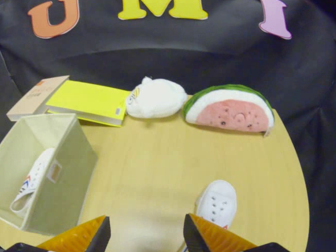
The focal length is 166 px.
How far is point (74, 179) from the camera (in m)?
0.314
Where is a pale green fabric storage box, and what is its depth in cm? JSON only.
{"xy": [72, 177], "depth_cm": 30.9}
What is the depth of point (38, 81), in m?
0.698
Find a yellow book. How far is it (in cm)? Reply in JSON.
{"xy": [87, 101], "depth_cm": 49.6}
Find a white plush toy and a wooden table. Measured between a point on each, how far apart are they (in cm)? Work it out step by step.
White plush toy: pixel (154, 98), depth: about 45.0 cm
Wooden table: pixel (150, 167), depth: about 41.3 cm
Offset across the image: about 22.0 cm
Depth offset = 45.0 - 41.3 = 3.7 cm
Total distance = sqrt(offset across the image^2 + depth offset^2) = sqrt(22.0^2 + 3.7^2) = 22.3 cm
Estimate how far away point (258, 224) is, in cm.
28.7
